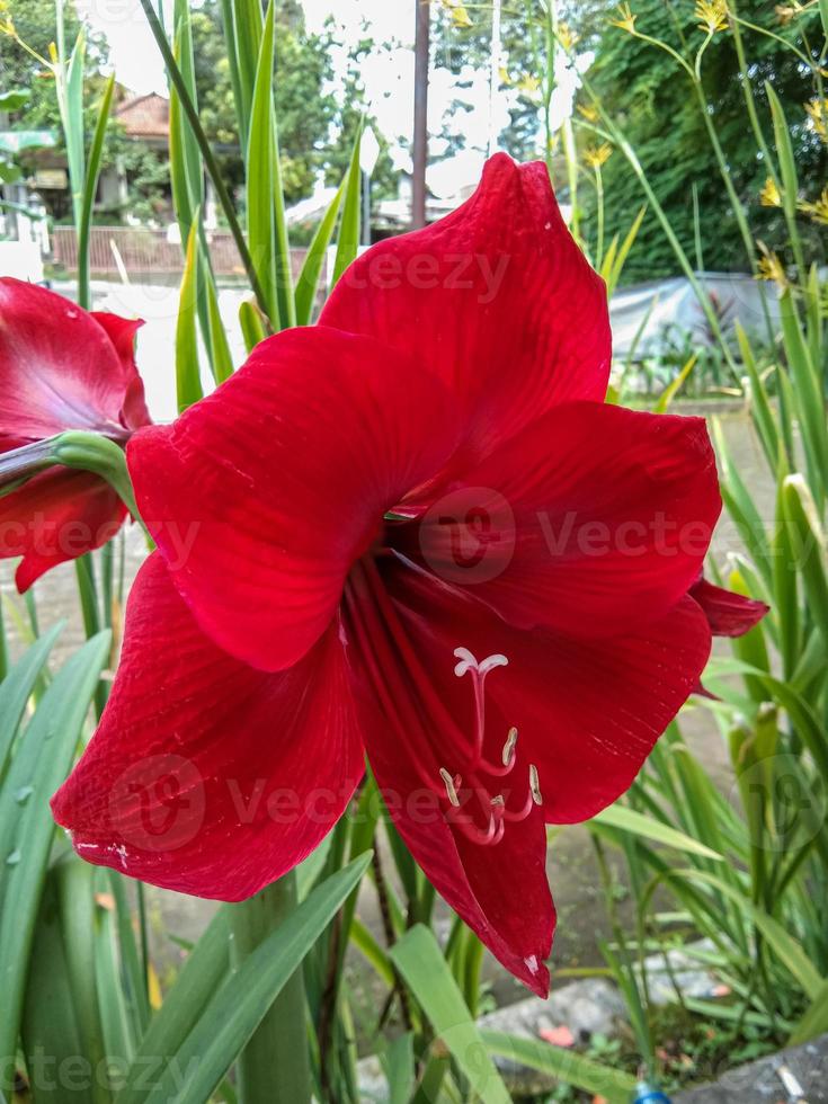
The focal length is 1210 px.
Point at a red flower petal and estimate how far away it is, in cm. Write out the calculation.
Location: (417, 792)
Opposite edges: (356, 579), (542, 995)
Size in pixels = sqrt((542 - 356)^2 + (995 - 579)^2) = 456 px
Real size ≈ 10.2 cm
Distance from the camera = focal length * real size / size in pixels = 1210 * 10.2 / 456 = 27.1 cm
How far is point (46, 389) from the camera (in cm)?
32.0
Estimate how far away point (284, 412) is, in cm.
22.8
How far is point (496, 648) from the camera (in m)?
0.288
